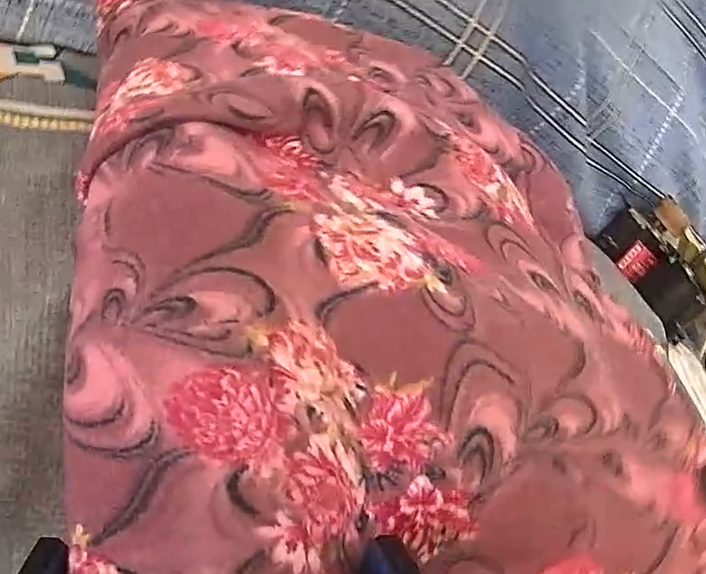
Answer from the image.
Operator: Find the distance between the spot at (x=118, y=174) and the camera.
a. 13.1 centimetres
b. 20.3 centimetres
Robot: a
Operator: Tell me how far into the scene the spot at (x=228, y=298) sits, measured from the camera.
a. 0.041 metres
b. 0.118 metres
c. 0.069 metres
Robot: b
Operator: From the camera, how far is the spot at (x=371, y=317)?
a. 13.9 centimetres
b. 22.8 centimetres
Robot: a
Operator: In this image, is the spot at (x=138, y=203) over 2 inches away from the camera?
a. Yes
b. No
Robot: a
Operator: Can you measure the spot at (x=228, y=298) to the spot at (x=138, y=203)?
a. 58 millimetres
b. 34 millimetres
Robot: b
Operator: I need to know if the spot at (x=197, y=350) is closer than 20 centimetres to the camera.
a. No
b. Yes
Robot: b
